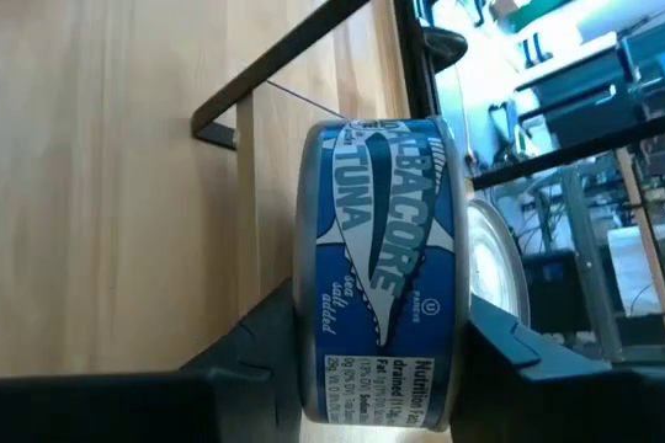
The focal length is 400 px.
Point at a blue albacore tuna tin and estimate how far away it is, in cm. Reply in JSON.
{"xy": [382, 266], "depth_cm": 7.7}
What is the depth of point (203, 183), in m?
0.18
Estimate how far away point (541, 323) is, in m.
2.37
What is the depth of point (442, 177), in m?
0.08
